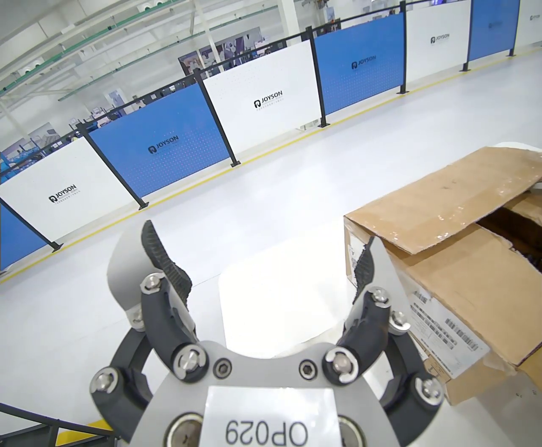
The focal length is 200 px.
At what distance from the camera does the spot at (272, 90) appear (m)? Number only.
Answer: 2.52
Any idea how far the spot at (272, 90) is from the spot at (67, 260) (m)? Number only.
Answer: 3.30
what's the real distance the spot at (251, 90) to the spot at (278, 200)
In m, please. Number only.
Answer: 1.59
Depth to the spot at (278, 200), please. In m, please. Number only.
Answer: 1.88
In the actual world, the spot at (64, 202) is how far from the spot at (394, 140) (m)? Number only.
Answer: 4.03
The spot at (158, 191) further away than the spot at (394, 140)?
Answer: Yes.
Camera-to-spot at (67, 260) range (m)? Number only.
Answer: 2.35
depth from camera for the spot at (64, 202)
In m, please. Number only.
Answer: 2.52
